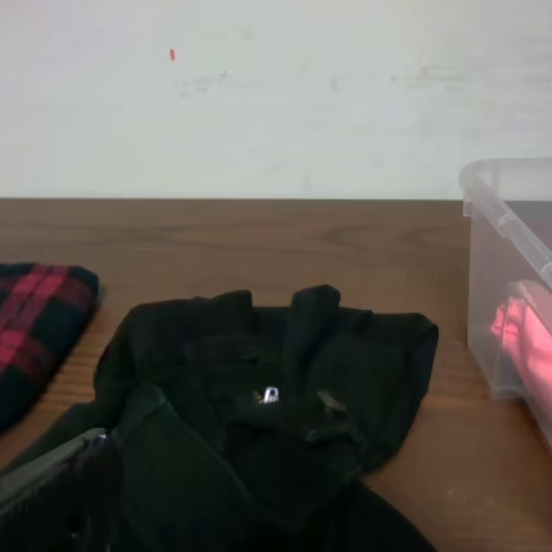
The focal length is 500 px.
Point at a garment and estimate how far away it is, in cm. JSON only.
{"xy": [256, 404], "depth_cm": 23.9}
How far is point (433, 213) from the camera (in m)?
0.571
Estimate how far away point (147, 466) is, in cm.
19.7
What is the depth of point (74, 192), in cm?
60.7
